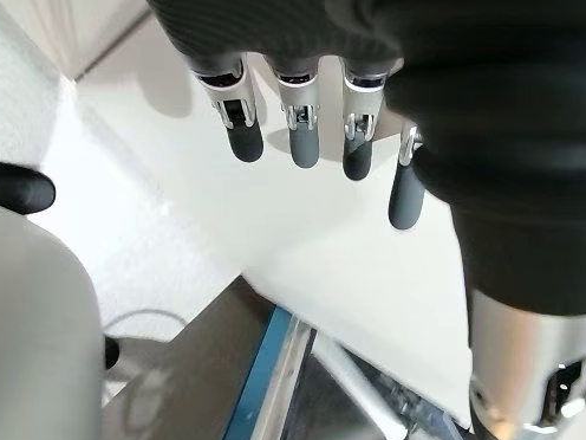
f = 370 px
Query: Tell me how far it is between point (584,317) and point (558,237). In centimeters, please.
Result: 1.7 centimeters.
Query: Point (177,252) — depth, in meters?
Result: 0.739 meters.
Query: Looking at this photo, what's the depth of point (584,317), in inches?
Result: 2.2 inches.
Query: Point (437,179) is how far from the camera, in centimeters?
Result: 6.1 centimeters.
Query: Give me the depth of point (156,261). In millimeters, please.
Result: 733 millimeters.
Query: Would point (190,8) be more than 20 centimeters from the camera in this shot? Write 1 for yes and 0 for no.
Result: 0
